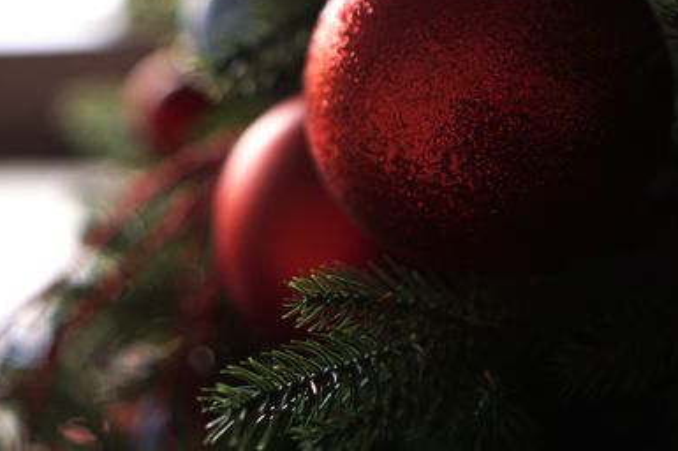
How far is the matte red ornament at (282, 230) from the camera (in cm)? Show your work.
Edges: (300, 99), (277, 334)
Actual size ≈ 8.4 cm
Size in pixels = √((300 − 277)² + (334 − 99)²) = 236 px
Focal length ≈ 960 px
Depth = focal length × actual size / size in pixels = 960 × 8.4 / 236 = 34.2 cm
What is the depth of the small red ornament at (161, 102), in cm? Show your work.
Edges: (134, 65), (189, 141)
Actual size ≈ 6.1 cm
Size in pixels = √((189 − 134)² + (141 − 65)²) = 94 px
Depth = focal length × actual size / size in pixels = 960 × 6.1 / 94 = 62.3 cm
